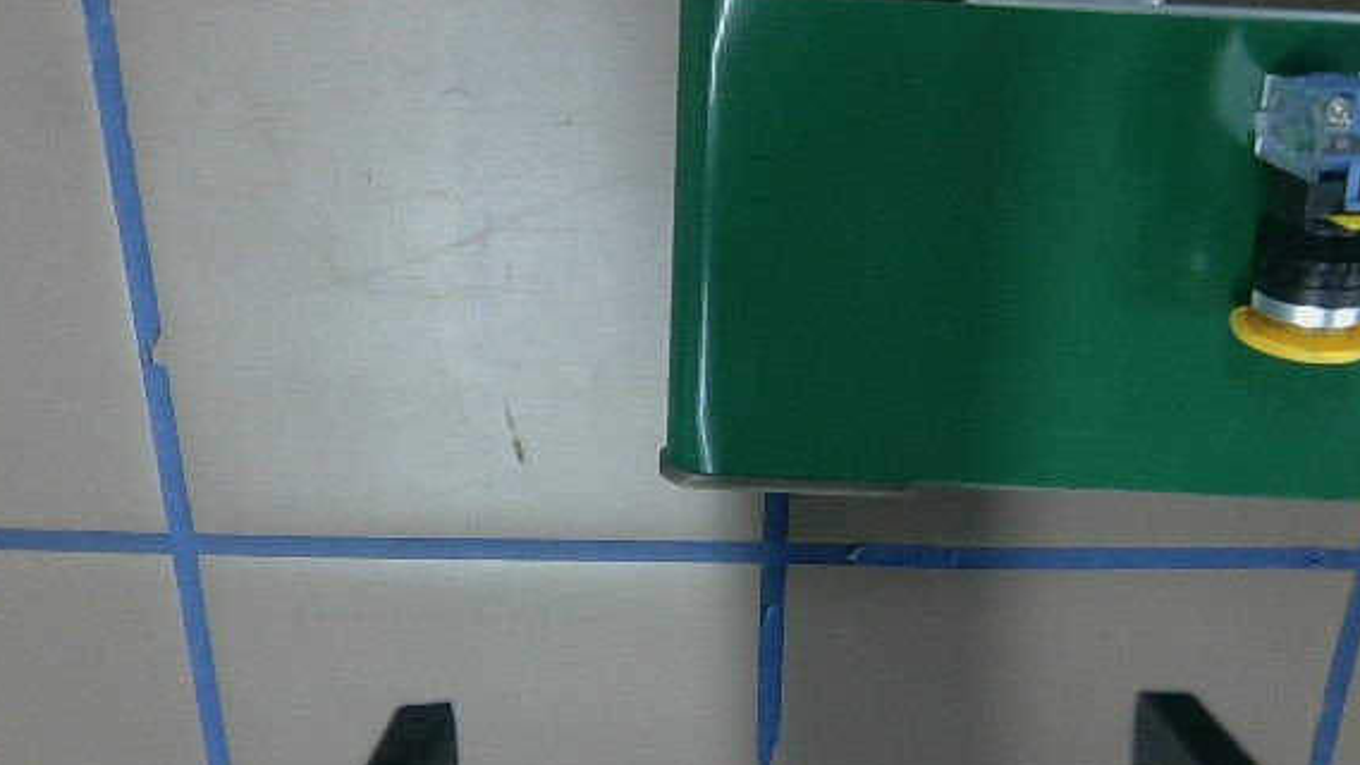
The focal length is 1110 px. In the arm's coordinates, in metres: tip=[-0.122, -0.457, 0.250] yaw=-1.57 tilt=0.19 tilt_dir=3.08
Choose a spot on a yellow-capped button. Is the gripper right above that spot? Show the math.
Yellow-capped button: pixel (1327, 213)
Going straight down, the gripper lands at: (749, 328)
Gap right in the picture ≈ 0.158 m
Gap up in the picture ≈ 0.038 m
Picture right, in the arm's axes = (cos(yaw), sin(yaw)) = (cos(-1.57), sin(-1.57)) = (0.001, -1.000)
Picture up, in the arm's axes = (-sin(yaw), cos(yaw)) = (1.000, 0.001)
Move = gap right × picture right + gap up × picture up = 0.158 × (0.001, -1.000) + 0.038 × (1.000, 0.001) = (0.038, -0.158) m
Target = tip + move = (-0.122, -0.457) + (0.038, -0.158) = (-0.084, -0.615) m
Length of the move = √(0.038² + (-0.158)²) = 0.163 m
Lined up (within 0.02 m)? 0.163 ≥ 0.02, so no
